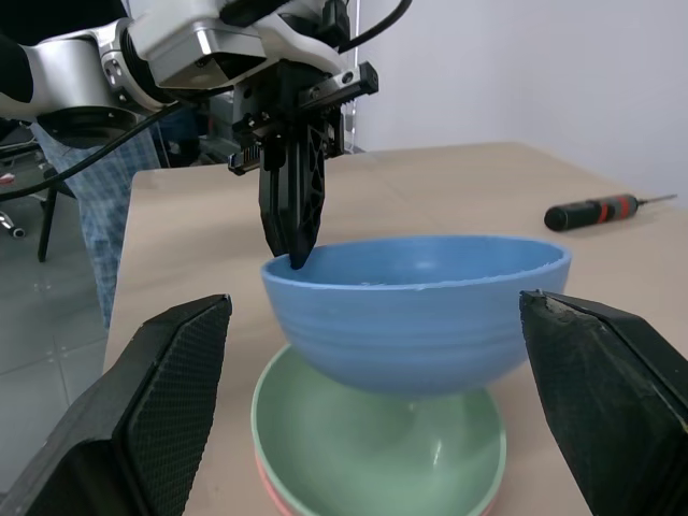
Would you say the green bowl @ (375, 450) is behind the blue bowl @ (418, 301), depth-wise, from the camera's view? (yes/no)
Yes.
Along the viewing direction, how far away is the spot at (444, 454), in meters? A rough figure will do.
Close to 0.25 m.
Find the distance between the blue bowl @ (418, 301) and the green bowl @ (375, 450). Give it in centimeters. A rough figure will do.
~16 cm
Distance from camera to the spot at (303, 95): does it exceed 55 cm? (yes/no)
No.
